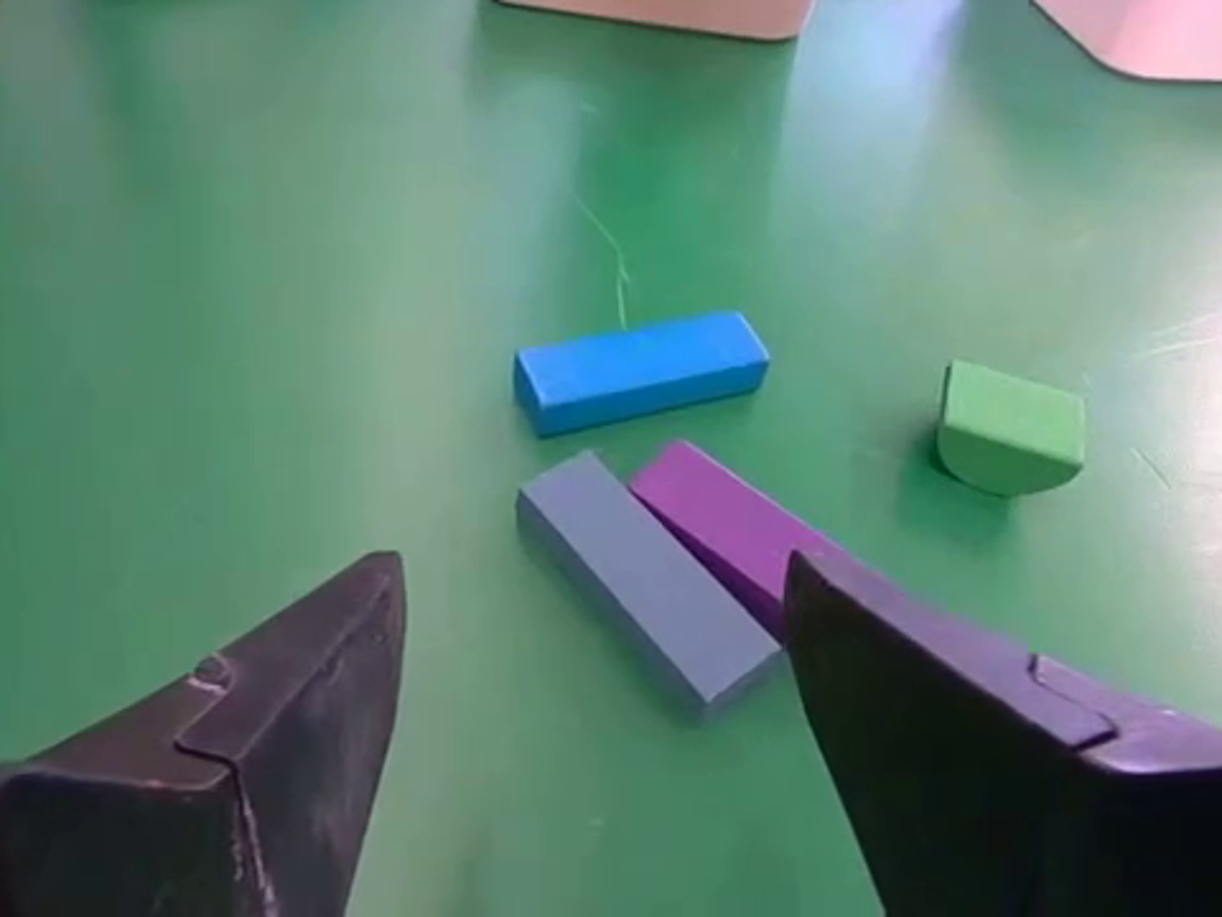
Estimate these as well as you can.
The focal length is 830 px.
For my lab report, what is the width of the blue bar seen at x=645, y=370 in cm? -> 2.8 cm
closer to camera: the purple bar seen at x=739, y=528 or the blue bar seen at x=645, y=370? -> the purple bar
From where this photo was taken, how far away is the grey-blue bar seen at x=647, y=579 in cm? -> 20.2 cm
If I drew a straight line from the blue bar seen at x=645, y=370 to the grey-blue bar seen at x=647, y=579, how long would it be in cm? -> 7.3 cm
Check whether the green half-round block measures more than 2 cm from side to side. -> yes
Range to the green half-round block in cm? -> 23.3 cm
